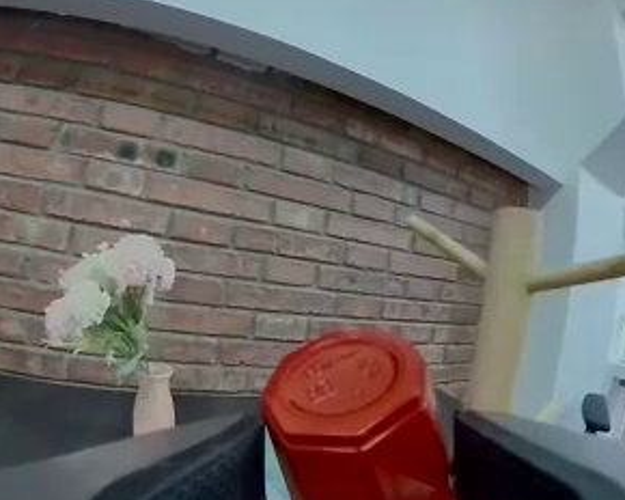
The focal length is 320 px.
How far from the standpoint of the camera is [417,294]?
2.622 feet

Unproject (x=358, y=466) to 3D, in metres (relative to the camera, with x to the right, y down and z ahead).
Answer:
(0.012, 0.065, 0.086)

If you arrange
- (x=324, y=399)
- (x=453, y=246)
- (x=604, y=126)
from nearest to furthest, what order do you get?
(x=324, y=399) → (x=453, y=246) → (x=604, y=126)

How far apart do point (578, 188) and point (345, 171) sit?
2.397 ft

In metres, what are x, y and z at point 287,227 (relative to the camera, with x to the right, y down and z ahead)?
(-0.052, -0.047, 0.678)

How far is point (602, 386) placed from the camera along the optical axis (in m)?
0.889

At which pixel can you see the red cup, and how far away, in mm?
[363,451], 85 mm

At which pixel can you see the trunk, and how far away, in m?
(503, 313), 0.114 m

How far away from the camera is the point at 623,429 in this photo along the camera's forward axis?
1.190 metres

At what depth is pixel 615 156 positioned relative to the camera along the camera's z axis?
75.5cm

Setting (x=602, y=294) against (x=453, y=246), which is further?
(x=602, y=294)

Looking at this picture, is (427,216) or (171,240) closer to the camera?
(171,240)

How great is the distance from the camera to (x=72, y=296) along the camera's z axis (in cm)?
29.1

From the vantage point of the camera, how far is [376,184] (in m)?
0.748

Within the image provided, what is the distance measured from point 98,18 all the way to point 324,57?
1.428 ft

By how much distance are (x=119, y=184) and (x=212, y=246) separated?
0.685 ft

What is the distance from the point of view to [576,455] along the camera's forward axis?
5.8cm

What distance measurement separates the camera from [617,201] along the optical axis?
88.7cm

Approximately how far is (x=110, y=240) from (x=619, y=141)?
1.349 meters
